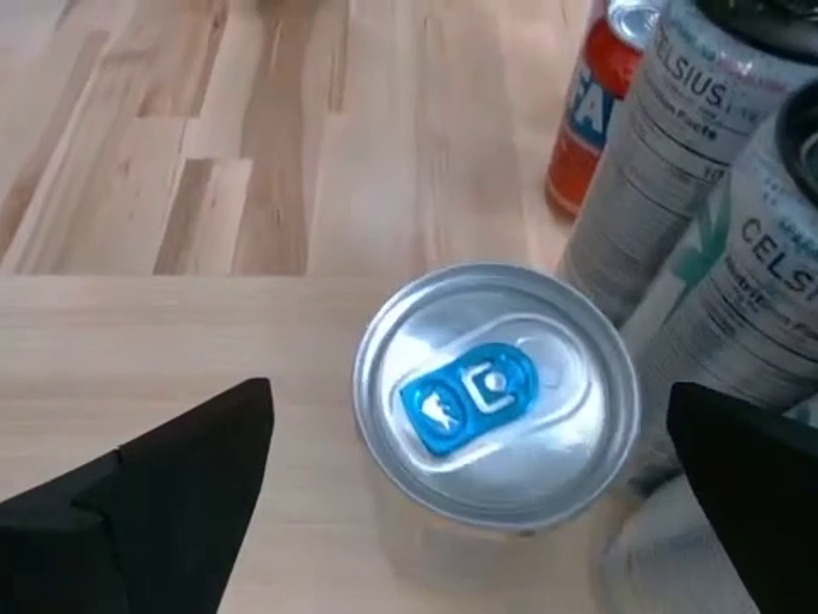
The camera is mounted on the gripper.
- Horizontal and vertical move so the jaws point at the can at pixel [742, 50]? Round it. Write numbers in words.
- right six centimetres, up seven centimetres
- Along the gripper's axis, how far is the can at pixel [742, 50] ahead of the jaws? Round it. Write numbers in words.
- five centimetres
